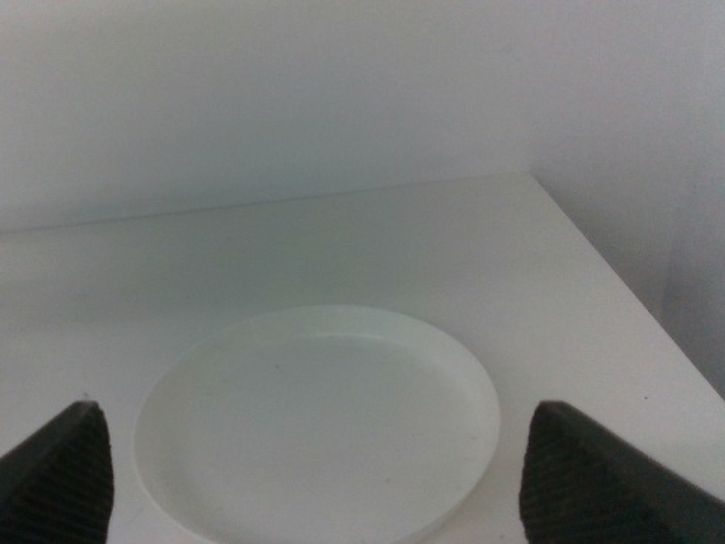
How far is the fingertip position from the white bowl located at (319, 420)? 25.2 centimeters
